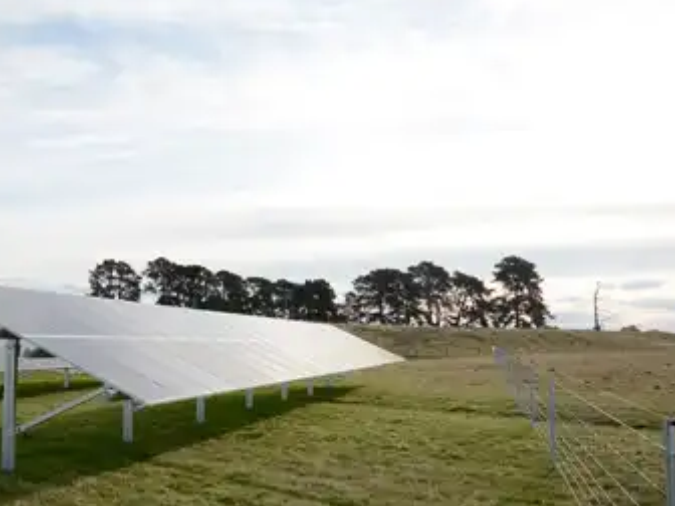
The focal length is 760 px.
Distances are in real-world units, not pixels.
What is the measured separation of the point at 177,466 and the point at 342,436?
4.59 m

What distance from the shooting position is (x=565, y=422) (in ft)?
60.0

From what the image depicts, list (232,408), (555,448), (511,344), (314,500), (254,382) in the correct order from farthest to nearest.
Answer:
(511,344) > (232,408) > (254,382) > (555,448) > (314,500)

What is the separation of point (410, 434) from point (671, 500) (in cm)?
1133

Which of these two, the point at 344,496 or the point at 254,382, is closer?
the point at 344,496

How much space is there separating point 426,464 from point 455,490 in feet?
6.29

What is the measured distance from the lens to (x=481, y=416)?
19854 mm

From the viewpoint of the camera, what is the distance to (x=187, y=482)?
37.1 ft

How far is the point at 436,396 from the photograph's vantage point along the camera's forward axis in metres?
24.5

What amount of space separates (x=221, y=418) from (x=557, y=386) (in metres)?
15.8

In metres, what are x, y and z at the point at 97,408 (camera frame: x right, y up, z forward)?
(-6.54, -4.25, 19.94)

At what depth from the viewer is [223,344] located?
65.0 feet

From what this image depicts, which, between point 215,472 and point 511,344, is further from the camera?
point 511,344

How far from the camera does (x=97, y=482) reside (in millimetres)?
11019

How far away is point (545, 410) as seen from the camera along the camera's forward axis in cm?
2087

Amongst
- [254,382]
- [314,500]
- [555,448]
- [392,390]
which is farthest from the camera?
[392,390]

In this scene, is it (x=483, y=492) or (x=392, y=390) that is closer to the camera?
(x=483, y=492)

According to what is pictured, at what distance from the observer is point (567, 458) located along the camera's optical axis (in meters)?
13.6

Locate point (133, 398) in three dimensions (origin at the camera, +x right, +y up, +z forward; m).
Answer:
(-2.97, -2.13, 10.72)

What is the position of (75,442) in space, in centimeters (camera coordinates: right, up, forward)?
(-508, -369, 1415)

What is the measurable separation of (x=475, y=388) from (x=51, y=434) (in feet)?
53.6

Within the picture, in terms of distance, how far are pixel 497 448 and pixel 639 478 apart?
2945mm

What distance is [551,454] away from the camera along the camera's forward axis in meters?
13.5
